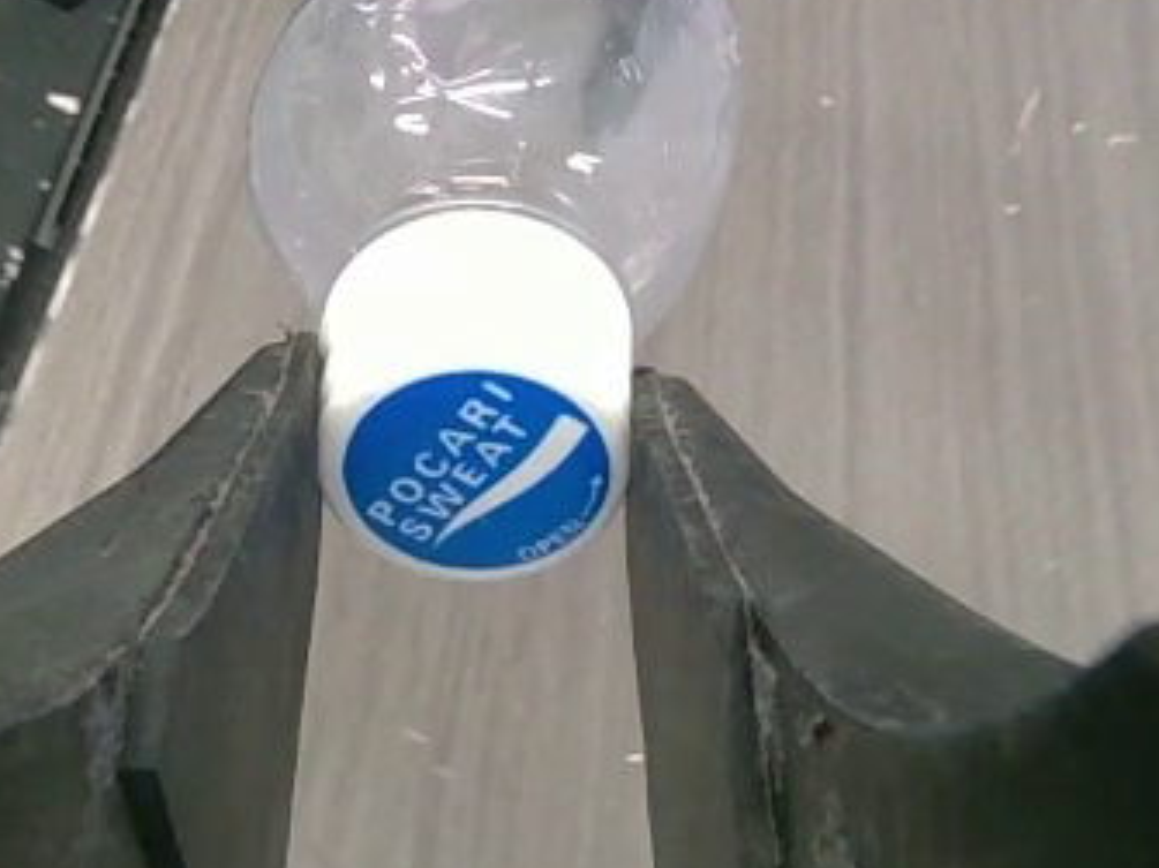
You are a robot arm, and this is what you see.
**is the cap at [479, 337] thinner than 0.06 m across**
Yes.

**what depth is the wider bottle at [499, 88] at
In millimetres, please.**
Estimated at 160 mm.

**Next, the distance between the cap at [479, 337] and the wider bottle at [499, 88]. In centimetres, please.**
That's roughly 3.6 cm.

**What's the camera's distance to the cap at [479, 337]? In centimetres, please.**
Roughly 13.3 cm from the viewpoint.

